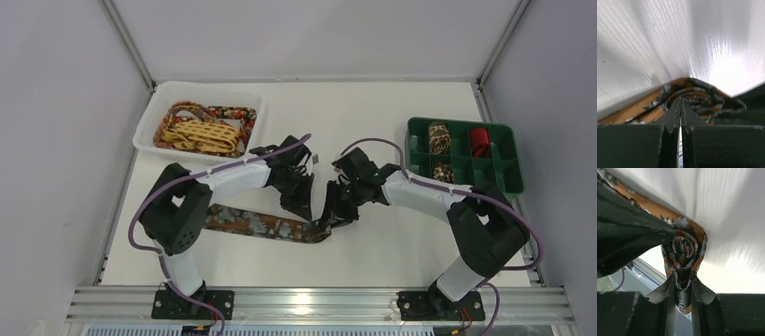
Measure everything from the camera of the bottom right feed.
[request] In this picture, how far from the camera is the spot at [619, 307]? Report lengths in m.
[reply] 0.03
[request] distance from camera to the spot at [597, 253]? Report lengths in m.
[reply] 0.11
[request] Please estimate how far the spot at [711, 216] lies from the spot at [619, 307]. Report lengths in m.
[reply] 0.15
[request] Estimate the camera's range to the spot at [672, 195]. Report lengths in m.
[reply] 0.18
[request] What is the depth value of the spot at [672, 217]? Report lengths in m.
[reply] 0.18
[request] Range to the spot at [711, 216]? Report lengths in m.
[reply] 0.16
